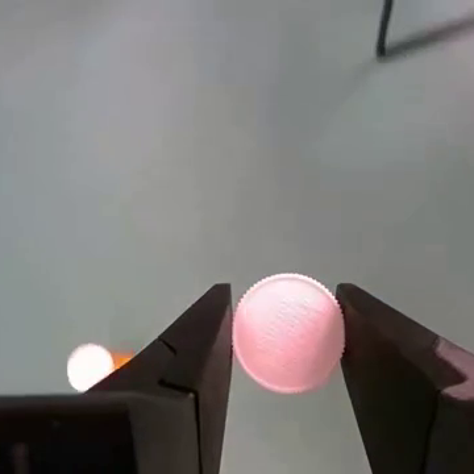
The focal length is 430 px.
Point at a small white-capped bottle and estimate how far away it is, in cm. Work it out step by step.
Position in the image: (287, 332)
Edge pixels: (289, 273), (289, 393)
Size in the image = 393 - 273 = 120 px
Physical size ≈ 2.7 cm
Depth = focal length × physical size / size in the image = 430 × 2.7 / 120 = 9.7 cm
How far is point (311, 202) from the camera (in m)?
0.334
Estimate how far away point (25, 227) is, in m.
0.359
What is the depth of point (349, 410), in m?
0.284
